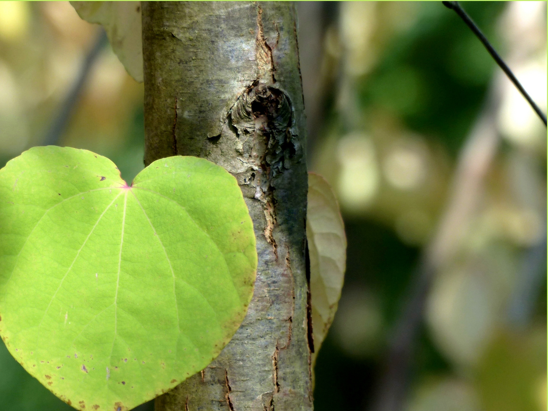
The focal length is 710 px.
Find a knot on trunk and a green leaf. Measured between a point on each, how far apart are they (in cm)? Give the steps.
Knot on trunk: at (263, 124), depth ≈ 18.3 cm
Green leaf: at (114, 272), depth ≈ 16.6 cm
Difference in the image plane ≈ 5.2 cm
Depth difference = 18.3 − 16.6 = 1.7 cm
Straight-line distance = √(difference in the image plane² + depth difference²) = √(5.2² + 1.7²) = 5.5 cm
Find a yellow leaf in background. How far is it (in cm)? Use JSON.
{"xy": [323, 255], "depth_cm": 21.3}
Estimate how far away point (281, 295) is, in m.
0.189
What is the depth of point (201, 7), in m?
0.185
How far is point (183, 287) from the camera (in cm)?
16.4
